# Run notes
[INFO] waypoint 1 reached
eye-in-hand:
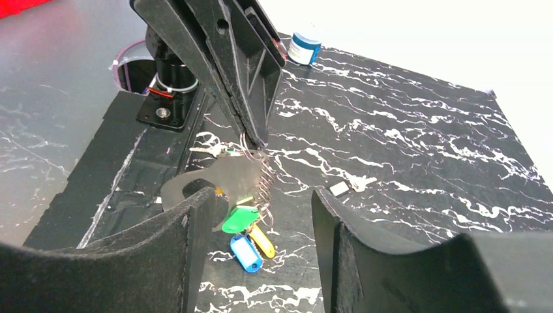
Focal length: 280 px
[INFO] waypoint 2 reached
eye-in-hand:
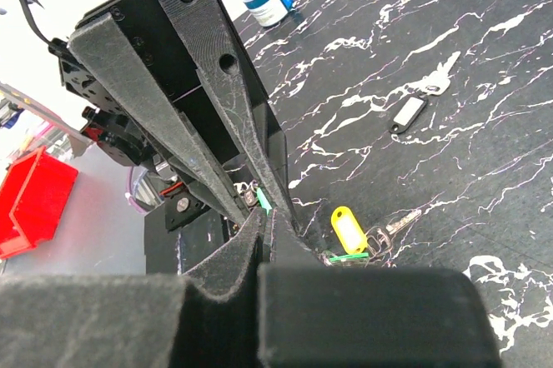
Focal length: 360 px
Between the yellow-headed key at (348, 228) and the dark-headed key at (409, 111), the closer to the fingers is the yellow-headed key.
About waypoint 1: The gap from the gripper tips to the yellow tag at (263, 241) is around 210 millimeters.
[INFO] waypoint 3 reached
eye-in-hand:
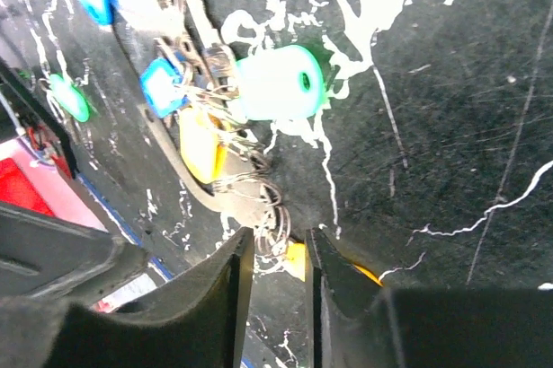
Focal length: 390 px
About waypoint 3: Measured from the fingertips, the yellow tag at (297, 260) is 38 millimeters away.
